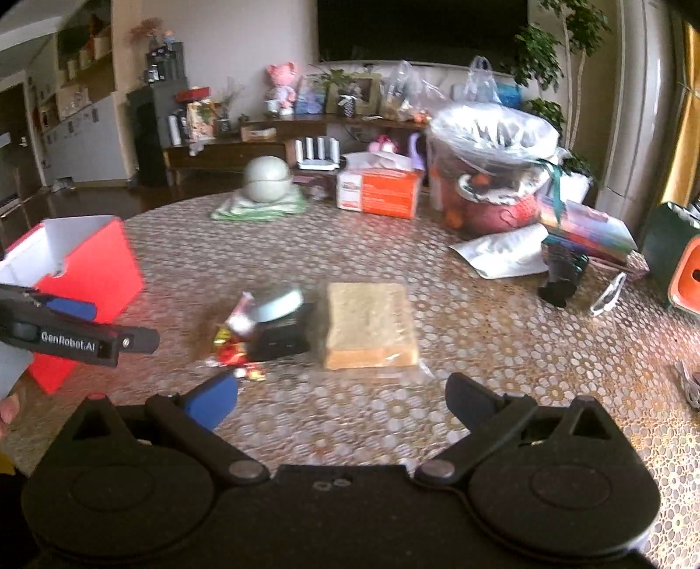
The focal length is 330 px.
how wide is the box located at (372,190), more than 100mm? True or false?
false
Do you know how wide the bread slice is (mm)? Number only.
77
Tell me the distance between the box located at (372,190) and the bread slice located at (370,327). Use mm. Number only.
294
From where this photo was taken, how far away is the box located at (372,190) (mm)? Number only.
507
